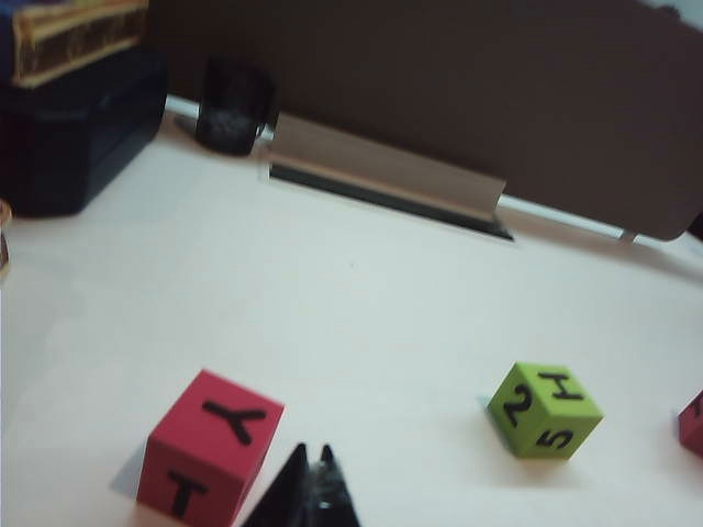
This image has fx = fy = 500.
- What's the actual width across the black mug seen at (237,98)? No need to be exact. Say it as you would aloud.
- Nine centimetres.
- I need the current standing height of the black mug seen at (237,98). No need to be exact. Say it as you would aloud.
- Ten centimetres.
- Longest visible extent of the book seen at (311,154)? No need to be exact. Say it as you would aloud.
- Thirty-six centimetres.
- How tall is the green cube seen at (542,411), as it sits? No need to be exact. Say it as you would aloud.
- Five centimetres.
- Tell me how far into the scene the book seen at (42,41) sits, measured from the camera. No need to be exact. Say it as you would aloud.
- Thirty-nine centimetres.
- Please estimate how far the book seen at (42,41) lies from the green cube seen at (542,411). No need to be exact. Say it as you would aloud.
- Forty-seven centimetres.
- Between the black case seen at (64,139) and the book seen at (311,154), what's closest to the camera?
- The black case.
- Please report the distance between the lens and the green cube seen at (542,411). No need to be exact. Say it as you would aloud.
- Thirty-six centimetres.
